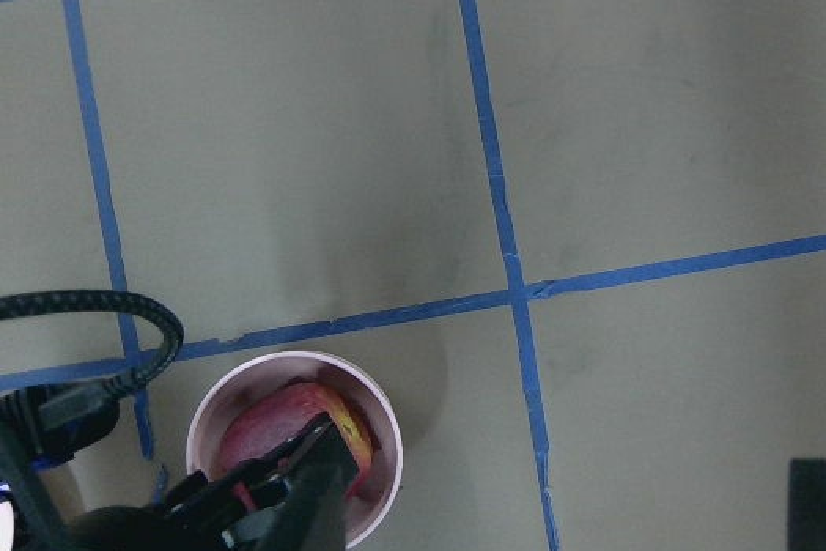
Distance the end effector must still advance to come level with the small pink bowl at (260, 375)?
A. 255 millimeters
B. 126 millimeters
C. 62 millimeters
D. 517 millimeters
A. 255 millimeters
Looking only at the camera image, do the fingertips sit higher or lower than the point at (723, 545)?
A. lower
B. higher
B. higher
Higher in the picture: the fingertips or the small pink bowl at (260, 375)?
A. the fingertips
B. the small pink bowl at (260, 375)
B. the small pink bowl at (260, 375)
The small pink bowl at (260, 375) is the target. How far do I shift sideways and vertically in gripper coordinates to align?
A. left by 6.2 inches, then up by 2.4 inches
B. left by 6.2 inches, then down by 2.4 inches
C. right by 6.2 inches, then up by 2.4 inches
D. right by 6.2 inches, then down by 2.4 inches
B. left by 6.2 inches, then down by 2.4 inches
